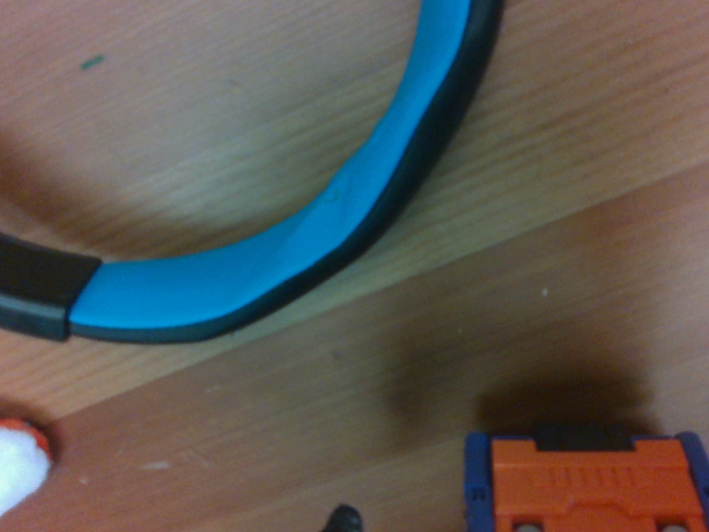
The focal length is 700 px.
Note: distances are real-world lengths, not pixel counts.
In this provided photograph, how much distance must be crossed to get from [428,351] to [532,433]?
0.100ft

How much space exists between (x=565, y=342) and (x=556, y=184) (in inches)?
1.36

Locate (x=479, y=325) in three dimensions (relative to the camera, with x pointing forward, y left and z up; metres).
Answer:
(0.148, -0.026, -0.013)

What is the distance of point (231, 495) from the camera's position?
16.8 centimetres

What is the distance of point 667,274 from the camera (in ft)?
0.465

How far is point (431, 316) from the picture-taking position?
0.148m

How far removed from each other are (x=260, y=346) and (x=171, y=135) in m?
0.048

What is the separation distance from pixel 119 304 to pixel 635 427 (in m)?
0.111

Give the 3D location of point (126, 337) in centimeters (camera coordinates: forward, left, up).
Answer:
(12.2, 3.9, -1.2)

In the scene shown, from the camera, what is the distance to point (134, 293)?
0.122m

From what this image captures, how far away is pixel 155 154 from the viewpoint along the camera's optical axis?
14.0cm

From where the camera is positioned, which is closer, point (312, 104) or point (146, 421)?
point (312, 104)

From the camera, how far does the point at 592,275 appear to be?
14.3 cm

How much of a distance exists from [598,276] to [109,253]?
100 mm

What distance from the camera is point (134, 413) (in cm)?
16.1

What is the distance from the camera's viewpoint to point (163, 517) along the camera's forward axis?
0.171 meters

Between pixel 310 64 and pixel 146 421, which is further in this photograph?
pixel 146 421

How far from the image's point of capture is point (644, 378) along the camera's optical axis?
0.493ft

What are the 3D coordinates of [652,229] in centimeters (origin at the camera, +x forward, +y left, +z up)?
(13.9, -5.9, 0.7)
